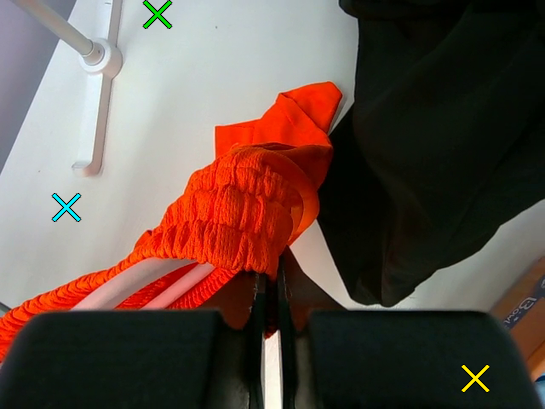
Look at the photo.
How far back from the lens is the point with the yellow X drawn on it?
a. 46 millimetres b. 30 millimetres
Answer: b
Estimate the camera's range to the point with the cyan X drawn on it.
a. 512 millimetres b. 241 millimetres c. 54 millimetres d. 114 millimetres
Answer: a
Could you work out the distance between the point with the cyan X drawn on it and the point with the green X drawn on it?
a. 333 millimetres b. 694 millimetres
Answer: a
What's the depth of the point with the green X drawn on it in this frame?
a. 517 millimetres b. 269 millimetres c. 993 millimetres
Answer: a
